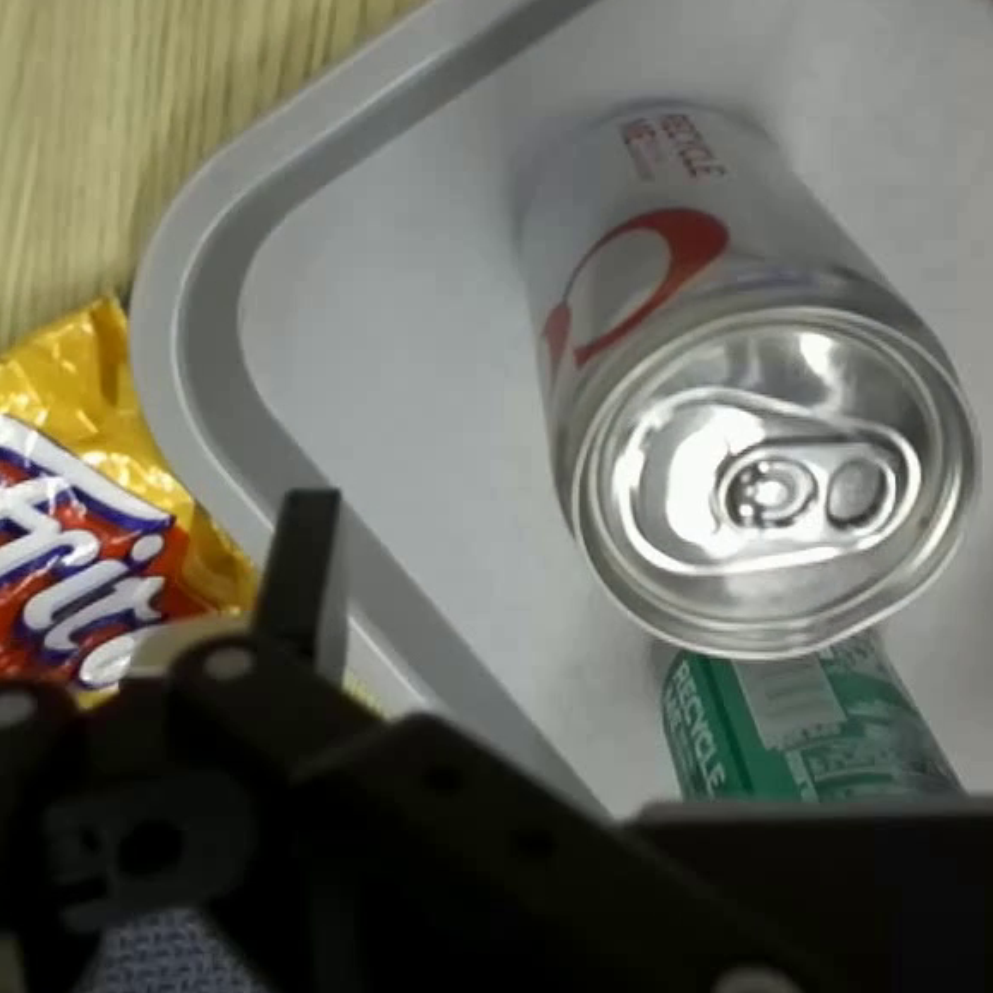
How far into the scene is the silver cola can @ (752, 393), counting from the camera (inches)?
Approximately 6.3 in.
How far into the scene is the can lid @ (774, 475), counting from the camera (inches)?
Approximately 6.4 in.
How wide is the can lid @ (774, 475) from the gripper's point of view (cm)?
Approximately 5.3 cm.
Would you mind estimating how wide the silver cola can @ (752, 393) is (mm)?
Approximately 49 mm.
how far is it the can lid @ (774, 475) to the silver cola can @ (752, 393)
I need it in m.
Approximately 0.012 m.
